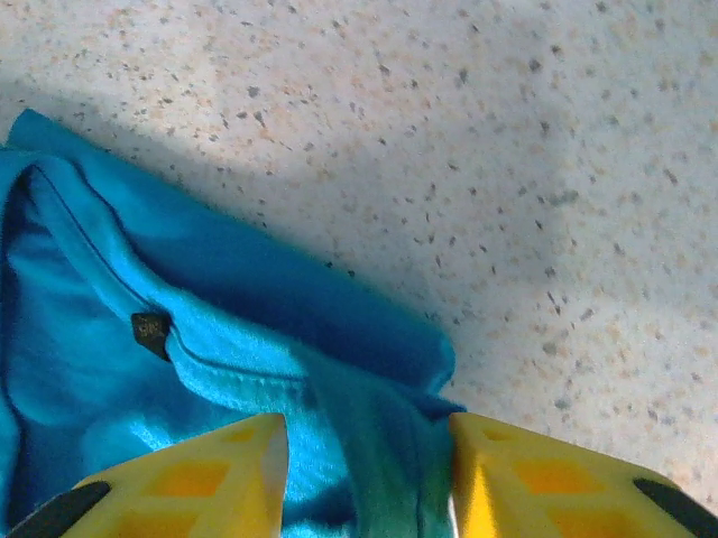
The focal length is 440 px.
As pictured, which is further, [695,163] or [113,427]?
[113,427]

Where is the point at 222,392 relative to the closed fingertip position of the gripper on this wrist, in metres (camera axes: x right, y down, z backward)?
(-0.038, -0.003, -0.023)

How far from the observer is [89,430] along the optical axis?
0.15 m

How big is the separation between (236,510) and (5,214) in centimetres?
15.1

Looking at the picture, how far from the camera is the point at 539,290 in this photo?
0.423ft

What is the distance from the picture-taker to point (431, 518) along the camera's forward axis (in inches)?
3.54

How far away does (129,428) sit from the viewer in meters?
0.14

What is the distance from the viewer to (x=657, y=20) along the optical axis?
0.370 feet

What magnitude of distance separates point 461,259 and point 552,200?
0.03 meters

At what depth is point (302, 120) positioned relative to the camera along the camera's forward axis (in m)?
0.15

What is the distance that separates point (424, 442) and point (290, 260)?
0.219 ft

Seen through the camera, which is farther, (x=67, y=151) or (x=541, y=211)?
(x=67, y=151)

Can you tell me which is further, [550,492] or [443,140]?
[443,140]

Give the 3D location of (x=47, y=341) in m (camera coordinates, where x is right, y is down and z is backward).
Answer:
(-0.113, 0.024, -0.157)

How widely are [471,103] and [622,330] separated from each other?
78 mm

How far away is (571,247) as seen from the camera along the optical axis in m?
0.12

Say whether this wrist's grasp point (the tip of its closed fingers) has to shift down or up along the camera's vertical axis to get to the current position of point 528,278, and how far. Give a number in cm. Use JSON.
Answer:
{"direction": "up", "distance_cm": 3.3}

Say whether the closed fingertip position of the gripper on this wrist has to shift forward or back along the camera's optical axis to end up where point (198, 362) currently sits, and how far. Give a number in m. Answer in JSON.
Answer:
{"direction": "forward", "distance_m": 0.026}

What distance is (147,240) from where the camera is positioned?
14.1 cm

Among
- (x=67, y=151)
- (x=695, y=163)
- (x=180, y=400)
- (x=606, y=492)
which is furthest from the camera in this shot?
(x=67, y=151)

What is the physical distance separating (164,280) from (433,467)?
96 millimetres

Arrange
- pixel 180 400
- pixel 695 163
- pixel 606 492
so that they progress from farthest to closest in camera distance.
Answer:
pixel 180 400
pixel 695 163
pixel 606 492

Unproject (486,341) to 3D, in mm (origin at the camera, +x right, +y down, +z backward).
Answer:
(39, 21, -135)

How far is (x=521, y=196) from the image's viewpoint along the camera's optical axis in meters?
0.13

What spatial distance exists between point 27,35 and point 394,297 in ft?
0.63

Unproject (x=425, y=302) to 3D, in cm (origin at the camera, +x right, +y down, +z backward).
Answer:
(2.1, 0.9, -14.0)

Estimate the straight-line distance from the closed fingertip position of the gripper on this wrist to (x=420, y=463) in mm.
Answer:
12
